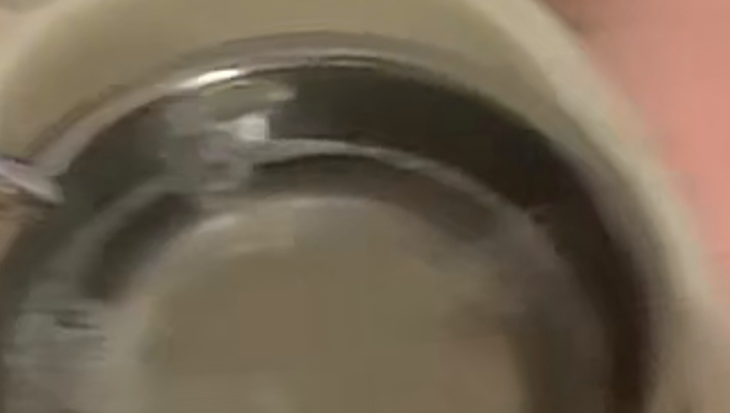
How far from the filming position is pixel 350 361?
729 mm

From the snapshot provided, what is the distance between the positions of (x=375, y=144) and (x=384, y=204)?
0.040 meters

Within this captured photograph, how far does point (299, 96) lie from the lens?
80.3 cm

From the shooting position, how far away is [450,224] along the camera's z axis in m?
0.777

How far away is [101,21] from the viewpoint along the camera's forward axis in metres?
0.824

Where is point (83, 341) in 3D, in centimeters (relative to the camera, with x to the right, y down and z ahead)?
(-16.1, 7.7, 73.2)

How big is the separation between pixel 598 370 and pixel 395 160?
0.197 m

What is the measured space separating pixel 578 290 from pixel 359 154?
0.572 feet

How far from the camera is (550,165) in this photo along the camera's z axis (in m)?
0.740

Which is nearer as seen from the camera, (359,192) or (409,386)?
(409,386)

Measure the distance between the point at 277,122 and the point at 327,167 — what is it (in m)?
0.045

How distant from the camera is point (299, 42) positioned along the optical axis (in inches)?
30.11

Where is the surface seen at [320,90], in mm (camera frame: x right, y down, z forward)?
(-27, -71, 796)

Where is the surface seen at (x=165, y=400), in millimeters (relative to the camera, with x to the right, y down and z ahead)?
(-111, 108, 708)

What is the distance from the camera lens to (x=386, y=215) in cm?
78.5

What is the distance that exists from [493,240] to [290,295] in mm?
125

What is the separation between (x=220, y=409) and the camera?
705 mm

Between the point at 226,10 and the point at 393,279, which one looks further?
the point at 226,10

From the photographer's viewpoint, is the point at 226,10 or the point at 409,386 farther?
the point at 226,10

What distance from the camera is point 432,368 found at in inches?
28.63

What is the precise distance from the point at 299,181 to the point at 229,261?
0.224 ft
